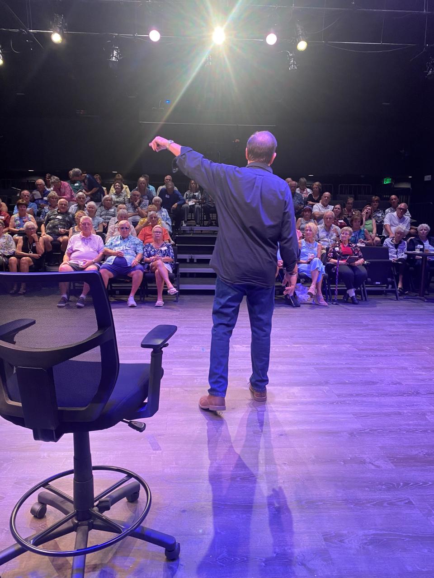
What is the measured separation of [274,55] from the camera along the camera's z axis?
9.77 m

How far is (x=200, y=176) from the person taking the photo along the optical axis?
2.28 meters

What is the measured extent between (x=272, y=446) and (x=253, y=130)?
12.0 meters

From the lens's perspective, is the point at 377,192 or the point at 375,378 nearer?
the point at 375,378

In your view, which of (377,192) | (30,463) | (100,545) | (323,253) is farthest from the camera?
(377,192)

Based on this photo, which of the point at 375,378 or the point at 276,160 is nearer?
the point at 375,378

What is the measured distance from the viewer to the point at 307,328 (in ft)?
14.1

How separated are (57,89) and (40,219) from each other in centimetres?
605

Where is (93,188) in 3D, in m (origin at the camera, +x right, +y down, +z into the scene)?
(-2.42, -1.96, 8.00)

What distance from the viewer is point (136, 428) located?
1637 millimetres

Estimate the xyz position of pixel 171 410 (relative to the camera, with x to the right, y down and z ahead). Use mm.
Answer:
(-273, 722, 2430)

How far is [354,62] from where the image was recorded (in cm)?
969

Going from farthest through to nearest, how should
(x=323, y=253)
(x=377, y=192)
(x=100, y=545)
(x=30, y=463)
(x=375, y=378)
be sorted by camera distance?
1. (x=377, y=192)
2. (x=323, y=253)
3. (x=375, y=378)
4. (x=30, y=463)
5. (x=100, y=545)

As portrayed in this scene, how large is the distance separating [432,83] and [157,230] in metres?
8.34

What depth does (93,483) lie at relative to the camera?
5.46 feet

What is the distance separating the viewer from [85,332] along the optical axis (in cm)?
125

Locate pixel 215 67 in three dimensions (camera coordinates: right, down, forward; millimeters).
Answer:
(-42, -5919, 10922)

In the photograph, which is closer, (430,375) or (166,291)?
(430,375)

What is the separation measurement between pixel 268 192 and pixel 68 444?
167 centimetres

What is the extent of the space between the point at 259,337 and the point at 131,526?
130 centimetres

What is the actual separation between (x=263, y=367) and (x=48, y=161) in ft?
40.6

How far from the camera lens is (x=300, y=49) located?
8070mm

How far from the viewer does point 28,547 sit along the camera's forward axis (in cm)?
128
